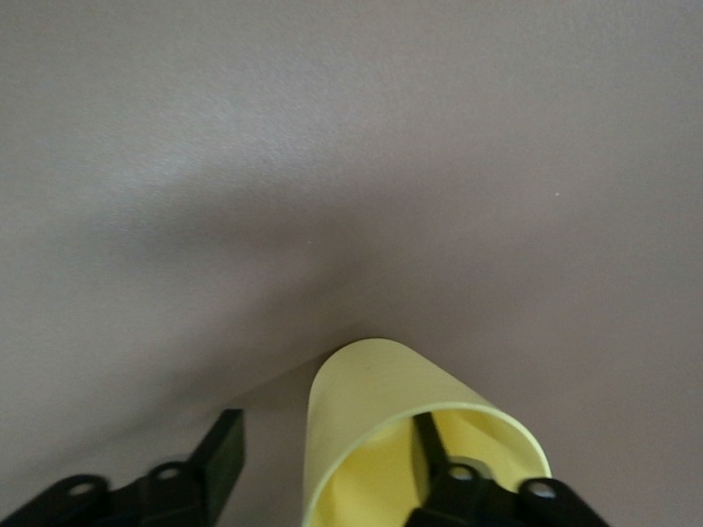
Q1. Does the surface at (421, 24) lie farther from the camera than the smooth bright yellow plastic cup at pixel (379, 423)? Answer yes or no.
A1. yes

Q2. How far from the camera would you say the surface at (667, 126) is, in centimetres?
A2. It's about 21.6 centimetres away.

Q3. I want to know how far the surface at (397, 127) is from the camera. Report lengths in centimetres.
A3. 18.8 centimetres or so.

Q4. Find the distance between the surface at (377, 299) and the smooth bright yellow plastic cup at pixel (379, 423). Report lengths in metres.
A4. Roughly 0.087 metres.

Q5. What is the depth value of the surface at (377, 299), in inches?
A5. It's roughly 7.9 inches from the lens.

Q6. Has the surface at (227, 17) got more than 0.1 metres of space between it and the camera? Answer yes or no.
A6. yes

